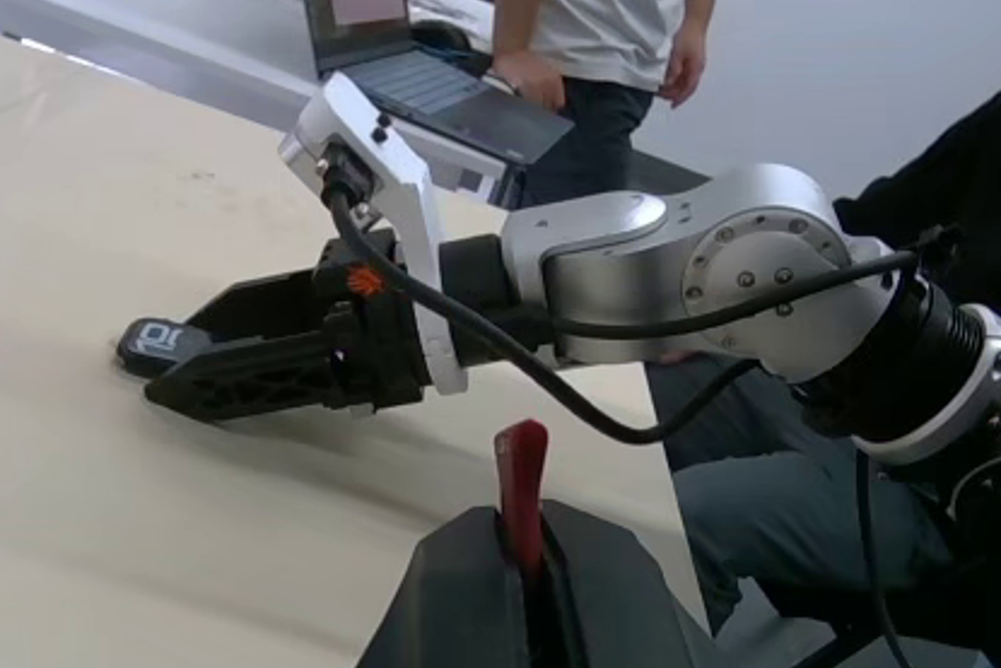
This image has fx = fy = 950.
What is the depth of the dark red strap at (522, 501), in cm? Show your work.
Physical size ≈ 1.3 cm
Opposite edges: (522, 423), (522, 572)
Size in the image = 572 - 423 = 149 px
Depth = focal length × physical size / size in the image = 950 × 1.3 / 149 = 8.3 cm
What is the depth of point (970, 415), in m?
0.329
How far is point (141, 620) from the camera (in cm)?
26.0
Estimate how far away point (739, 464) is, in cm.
93.5
